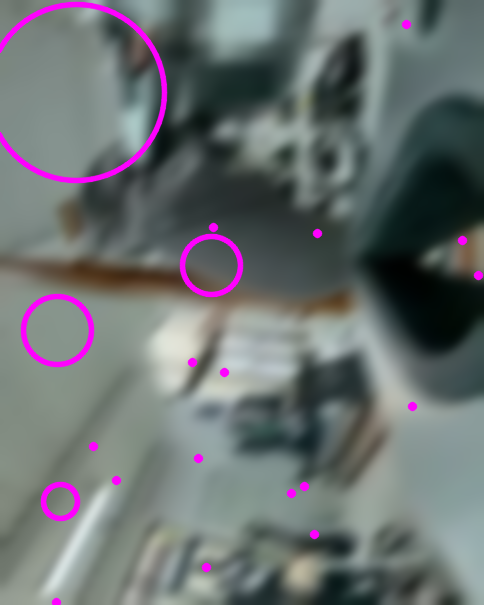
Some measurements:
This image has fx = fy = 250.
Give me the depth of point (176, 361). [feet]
Around 16.0 feet

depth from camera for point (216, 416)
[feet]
Around 14.4 feet

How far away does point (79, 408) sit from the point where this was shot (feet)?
Around 7.0 feet

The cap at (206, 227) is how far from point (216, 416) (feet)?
Around 15.6 feet

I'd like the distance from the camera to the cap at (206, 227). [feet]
Around 0.5 feet

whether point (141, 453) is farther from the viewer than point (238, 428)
No

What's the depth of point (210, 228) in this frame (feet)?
Around 0.5 feet

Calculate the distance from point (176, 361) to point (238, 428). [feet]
Around 5.6 feet

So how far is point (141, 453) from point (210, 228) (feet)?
Around 14.2 feet

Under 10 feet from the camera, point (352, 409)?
Yes

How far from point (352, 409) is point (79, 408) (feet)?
Around 9.1 feet

